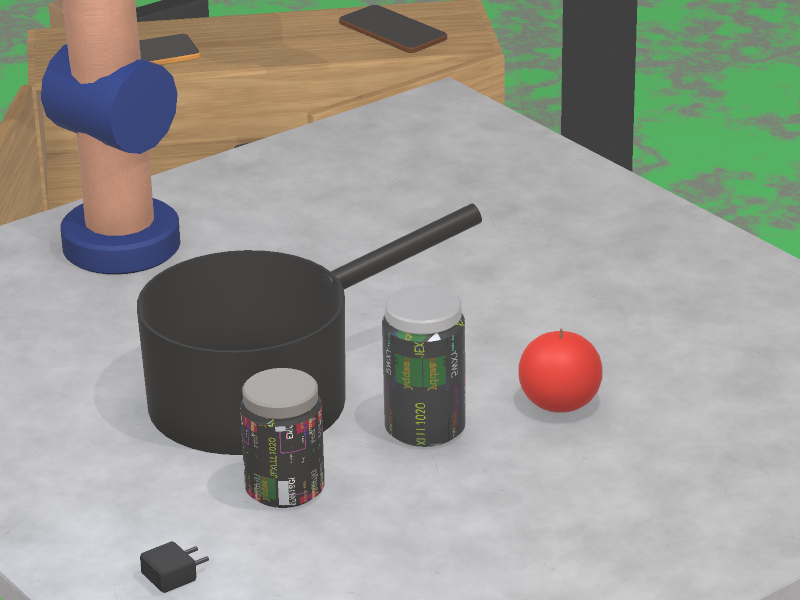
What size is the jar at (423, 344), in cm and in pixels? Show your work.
Physical size ≈ 15.3 cm
Edges: (422, 285), (425, 446)
Size in the image = √((425 - 422)² + (446 - 285)²) = 161 px
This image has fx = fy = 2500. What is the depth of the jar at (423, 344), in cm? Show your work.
Depth = focal length · physical size / size in the image = 2500 · 15.3 / 161 = 237.6 cm
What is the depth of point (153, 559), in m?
2.182
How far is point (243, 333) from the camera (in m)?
2.523
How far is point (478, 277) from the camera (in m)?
2.663
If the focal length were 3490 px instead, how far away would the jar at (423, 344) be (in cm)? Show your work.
Depth = focal length · physical size / size in the image = 3490 · 15.3 / 161 = 331.7 cm
